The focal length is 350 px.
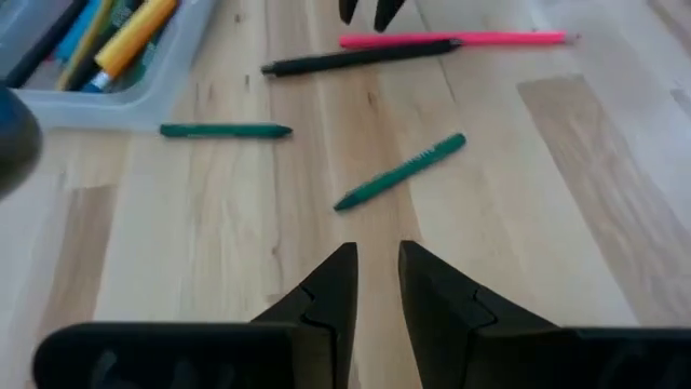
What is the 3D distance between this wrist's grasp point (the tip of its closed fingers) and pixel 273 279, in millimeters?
89

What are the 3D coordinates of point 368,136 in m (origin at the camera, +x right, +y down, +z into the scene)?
(0.013, -0.038, 0.221)

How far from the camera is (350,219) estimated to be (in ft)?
0.635

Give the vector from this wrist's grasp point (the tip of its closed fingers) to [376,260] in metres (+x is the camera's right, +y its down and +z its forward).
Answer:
(0.004, 0.014, 0.072)

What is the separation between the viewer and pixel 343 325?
66 mm

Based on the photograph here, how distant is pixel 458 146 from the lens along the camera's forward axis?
0.682 feet

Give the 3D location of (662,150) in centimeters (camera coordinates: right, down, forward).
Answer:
(18.3, -2.7, 20.2)

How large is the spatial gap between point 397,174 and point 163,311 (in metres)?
0.143

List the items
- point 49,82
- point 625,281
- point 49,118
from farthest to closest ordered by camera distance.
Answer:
point 49,82
point 49,118
point 625,281

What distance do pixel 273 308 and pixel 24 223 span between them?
227 mm

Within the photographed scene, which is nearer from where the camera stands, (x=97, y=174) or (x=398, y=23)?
(x=97, y=174)

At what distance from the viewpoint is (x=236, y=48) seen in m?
0.270

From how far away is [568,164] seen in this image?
20.2cm

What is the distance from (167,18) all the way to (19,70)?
0.350ft

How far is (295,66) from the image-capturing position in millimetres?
249

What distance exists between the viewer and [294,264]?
0.183 m

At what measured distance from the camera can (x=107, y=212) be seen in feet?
0.675

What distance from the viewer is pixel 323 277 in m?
0.078

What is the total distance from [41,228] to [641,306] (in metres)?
0.322

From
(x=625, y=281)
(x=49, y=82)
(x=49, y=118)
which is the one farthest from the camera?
(x=49, y=82)

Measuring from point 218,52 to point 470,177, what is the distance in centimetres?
21.0

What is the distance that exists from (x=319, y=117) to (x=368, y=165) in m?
0.051

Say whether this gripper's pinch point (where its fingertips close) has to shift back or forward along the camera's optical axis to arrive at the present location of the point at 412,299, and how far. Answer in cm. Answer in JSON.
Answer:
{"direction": "back", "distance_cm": 2.2}

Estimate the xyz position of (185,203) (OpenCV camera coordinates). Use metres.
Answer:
(-0.096, 0.003, 0.205)

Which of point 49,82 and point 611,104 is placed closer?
point 611,104

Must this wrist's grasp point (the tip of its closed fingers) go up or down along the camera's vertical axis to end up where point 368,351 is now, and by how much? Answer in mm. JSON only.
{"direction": "down", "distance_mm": 52}

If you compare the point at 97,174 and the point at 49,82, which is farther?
the point at 49,82
